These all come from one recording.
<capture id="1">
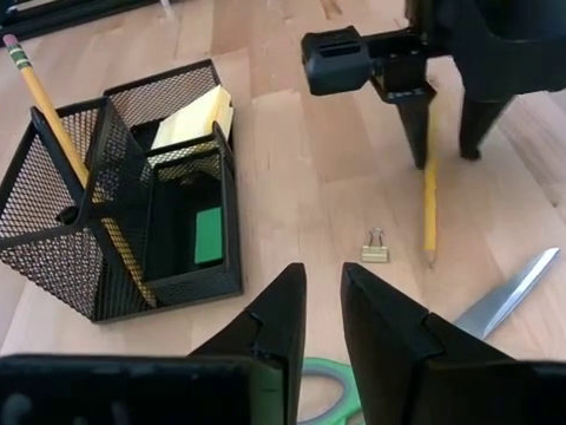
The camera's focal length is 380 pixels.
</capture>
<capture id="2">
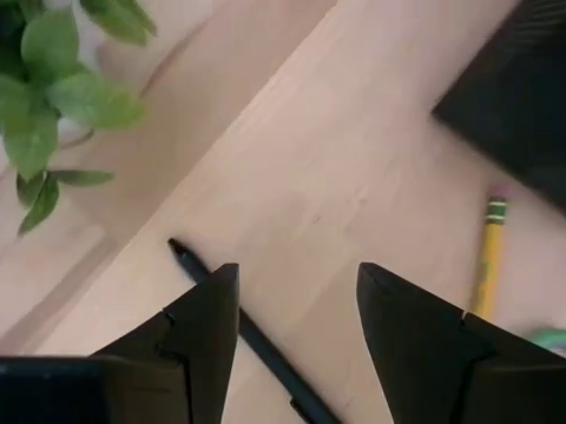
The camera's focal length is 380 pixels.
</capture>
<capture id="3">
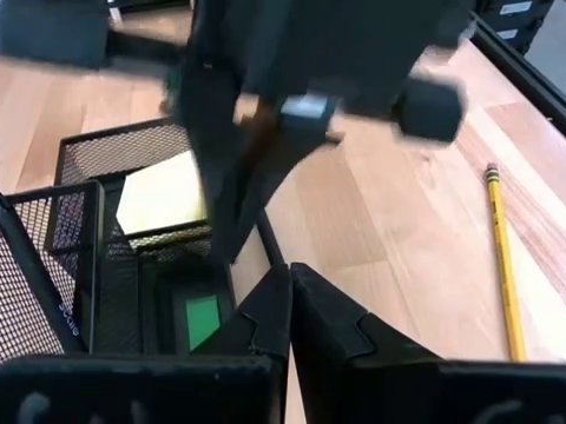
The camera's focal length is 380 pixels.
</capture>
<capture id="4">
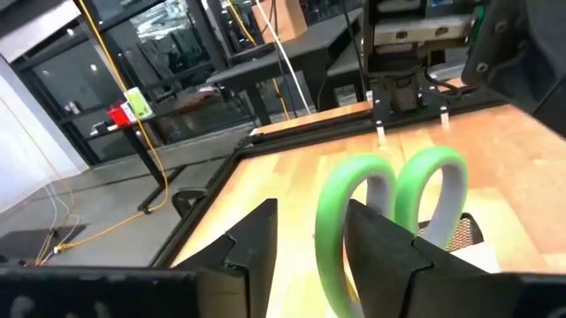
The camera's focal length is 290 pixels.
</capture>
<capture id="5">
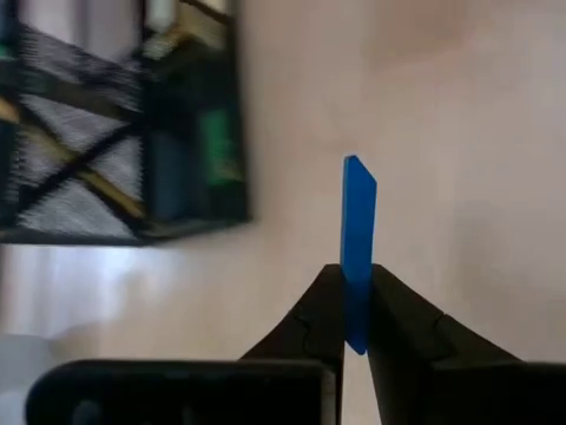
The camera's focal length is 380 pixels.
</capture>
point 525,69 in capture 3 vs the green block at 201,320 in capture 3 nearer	The green block at 201,320 in capture 3.
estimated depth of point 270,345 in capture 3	6.1 cm.
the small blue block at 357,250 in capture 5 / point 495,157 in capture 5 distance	8.0 cm.
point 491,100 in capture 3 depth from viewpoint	37.3 cm.
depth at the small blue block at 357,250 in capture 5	9.5 cm.
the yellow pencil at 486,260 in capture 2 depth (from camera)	20.1 cm.
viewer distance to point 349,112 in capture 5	17.8 cm.
